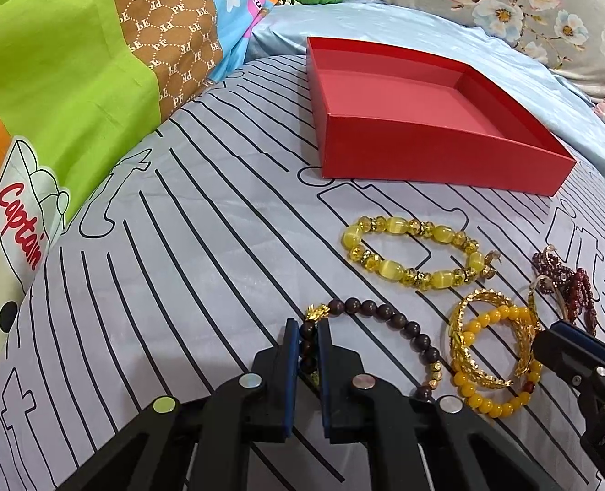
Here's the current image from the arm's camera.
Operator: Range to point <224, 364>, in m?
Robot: approximately 0.116 m
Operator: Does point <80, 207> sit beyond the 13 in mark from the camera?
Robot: no
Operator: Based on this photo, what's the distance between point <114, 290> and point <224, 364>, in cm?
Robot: approximately 7.8 cm
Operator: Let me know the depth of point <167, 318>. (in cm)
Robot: approximately 12.6 cm
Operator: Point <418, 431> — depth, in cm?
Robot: approximately 6.1 cm
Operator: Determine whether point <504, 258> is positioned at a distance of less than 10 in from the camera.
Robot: yes
